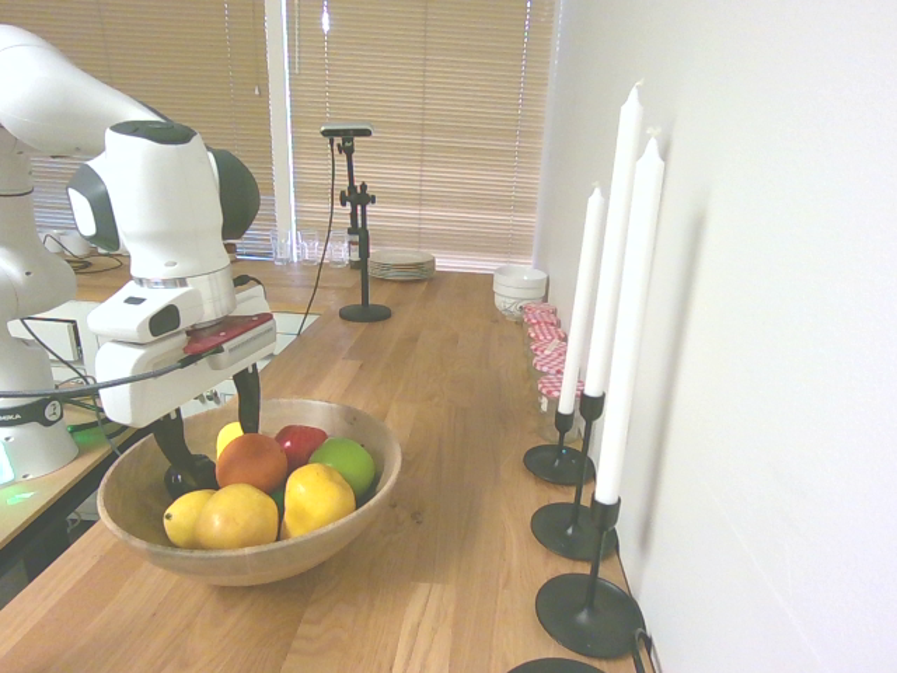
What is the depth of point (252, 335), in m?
0.611
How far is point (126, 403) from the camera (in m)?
0.480
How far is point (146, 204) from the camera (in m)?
0.470
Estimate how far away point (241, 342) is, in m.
0.597
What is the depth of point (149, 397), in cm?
50.0
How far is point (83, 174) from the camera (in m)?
0.515
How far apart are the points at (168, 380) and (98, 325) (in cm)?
7.7
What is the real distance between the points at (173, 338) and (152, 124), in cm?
19.1
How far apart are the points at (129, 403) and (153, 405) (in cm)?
2.6
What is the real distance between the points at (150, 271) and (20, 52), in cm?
37.7
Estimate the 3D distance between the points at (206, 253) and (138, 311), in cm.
8.0
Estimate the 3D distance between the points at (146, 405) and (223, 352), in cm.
9.7
